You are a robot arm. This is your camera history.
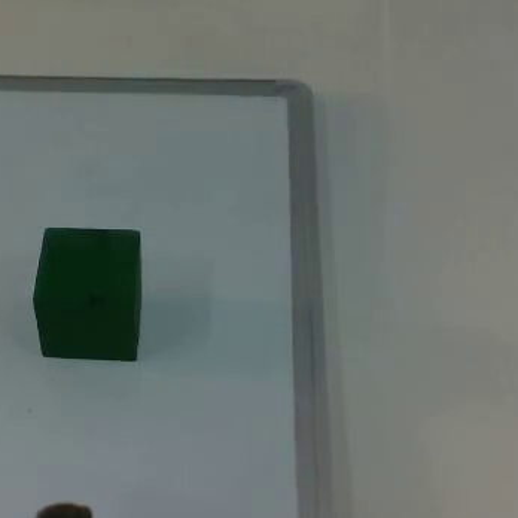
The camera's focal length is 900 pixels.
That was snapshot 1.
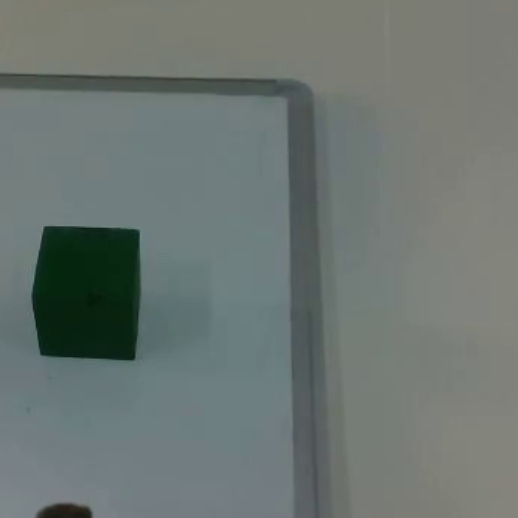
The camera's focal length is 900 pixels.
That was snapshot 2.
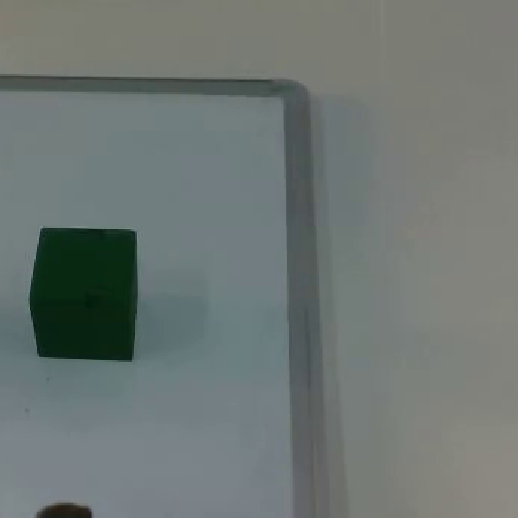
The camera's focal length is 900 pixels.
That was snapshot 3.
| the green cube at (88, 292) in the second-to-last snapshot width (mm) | 50 |
